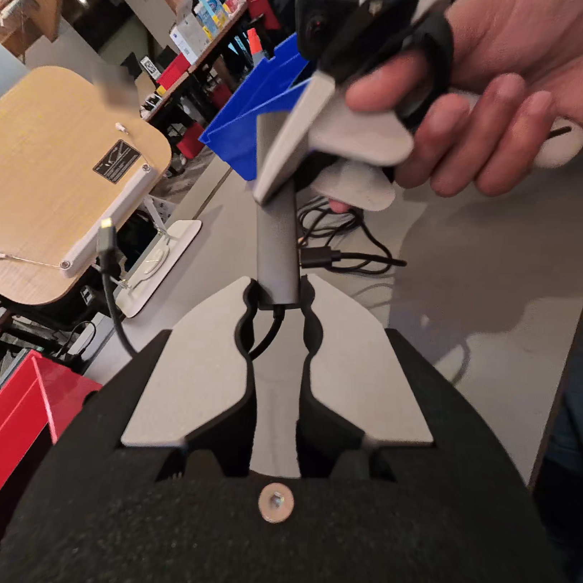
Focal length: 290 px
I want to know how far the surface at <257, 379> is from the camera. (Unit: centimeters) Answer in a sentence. The camera is 25.5 cm from the surface at <257, 379>.
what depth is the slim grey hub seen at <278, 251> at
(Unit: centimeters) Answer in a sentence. The depth is 14.2 cm.
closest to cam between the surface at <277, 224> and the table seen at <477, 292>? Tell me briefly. Should be the surface at <277, 224>.
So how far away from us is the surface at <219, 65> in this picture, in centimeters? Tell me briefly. Close to 499.0 cm.
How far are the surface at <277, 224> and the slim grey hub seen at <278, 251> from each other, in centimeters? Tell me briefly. approx 1.5 cm
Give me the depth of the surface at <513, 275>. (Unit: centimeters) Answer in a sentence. It's roughly 18.3 cm from the lens.
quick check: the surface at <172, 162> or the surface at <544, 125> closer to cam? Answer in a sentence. The nearer one is the surface at <544, 125>.
